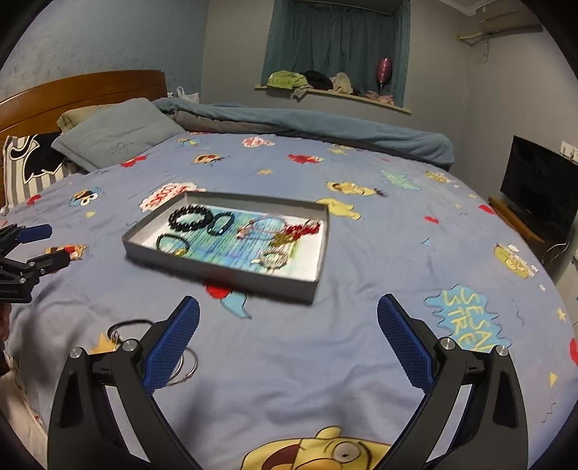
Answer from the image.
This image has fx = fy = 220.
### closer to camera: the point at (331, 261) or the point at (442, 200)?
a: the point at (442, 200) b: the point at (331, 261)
b

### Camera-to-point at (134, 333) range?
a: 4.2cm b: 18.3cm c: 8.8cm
b

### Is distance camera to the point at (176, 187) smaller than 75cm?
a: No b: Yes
b

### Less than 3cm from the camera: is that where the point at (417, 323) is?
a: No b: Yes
a

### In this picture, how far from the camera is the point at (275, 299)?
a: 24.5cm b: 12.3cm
a

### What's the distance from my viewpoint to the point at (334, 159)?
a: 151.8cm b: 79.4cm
b

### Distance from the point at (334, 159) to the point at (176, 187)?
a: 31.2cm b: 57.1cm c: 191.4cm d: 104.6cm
b

